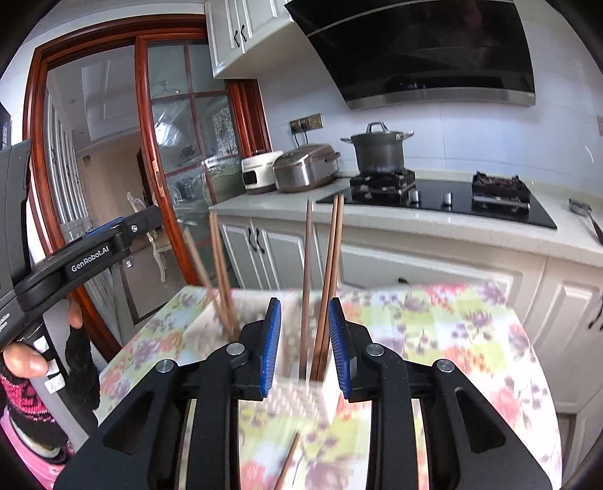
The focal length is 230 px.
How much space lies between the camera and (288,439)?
21.4 centimetres

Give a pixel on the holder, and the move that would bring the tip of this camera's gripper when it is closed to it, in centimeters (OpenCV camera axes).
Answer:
(301, 400), offset (-0.2, 11.9, 7.4)

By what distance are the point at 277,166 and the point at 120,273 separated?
139.59 inches

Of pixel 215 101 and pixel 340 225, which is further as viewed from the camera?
pixel 215 101

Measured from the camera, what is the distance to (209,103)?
1.283 meters

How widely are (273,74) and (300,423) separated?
1738 mm

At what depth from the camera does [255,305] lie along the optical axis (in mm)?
264

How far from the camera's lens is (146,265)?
3.081m

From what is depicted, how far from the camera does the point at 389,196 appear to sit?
733 mm

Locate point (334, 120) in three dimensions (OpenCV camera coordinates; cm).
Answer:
(17.5, -72.4, 116.0)

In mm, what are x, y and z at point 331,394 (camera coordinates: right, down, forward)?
(30, 155, 213)

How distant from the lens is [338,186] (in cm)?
103.8

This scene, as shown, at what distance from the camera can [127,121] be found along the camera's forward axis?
309.5 cm

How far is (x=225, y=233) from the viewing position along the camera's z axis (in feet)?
4.332

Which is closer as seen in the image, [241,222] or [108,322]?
[241,222]

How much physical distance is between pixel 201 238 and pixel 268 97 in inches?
43.02

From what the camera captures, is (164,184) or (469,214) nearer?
(469,214)

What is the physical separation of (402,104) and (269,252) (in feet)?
3.161
